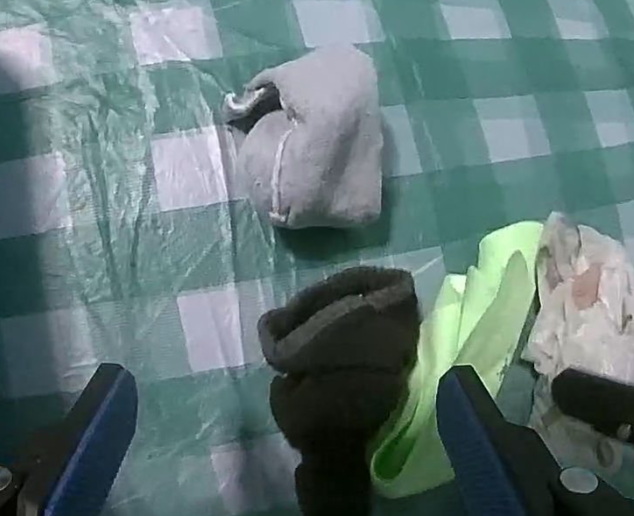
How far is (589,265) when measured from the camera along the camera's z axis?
20.6 cm

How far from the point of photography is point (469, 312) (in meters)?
0.186

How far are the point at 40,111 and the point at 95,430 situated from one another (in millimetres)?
149

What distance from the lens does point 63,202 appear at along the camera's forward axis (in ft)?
0.613

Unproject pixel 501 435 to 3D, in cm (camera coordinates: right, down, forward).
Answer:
(3.4, 3.3, 9.2)

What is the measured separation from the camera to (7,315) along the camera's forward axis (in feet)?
0.584

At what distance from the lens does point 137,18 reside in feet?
0.653

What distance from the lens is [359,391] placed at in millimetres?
167

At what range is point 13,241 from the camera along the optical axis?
0.594 ft

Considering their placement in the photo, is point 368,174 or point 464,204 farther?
point 464,204

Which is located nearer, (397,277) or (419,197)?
(397,277)

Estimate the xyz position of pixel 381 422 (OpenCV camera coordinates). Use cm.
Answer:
(2.1, 5.4, 17.1)

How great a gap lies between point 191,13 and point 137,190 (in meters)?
0.079

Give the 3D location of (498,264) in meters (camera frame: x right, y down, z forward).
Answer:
(0.070, 0.003, 0.200)

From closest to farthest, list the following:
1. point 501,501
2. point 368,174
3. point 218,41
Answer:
1. point 501,501
2. point 368,174
3. point 218,41

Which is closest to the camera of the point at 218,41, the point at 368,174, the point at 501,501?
the point at 501,501

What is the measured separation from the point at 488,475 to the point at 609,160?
216mm

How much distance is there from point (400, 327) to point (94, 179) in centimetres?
12.4

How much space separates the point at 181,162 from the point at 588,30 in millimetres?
228

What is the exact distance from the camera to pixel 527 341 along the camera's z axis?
0.206 meters

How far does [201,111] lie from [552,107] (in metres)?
0.166

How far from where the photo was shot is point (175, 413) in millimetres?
189

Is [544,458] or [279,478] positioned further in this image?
[279,478]
